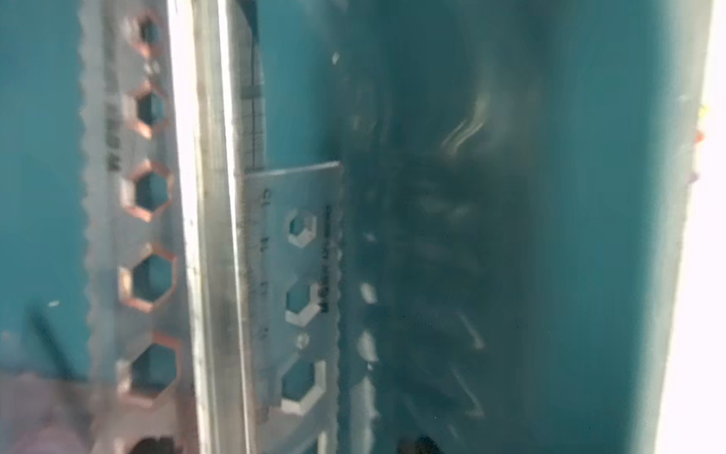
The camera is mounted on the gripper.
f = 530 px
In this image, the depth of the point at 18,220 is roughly 88 millimeters.
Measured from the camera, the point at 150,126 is 98 millimeters away.
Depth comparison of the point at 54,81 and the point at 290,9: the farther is the point at 290,9.
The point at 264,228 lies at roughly 116 millimeters from the camera.
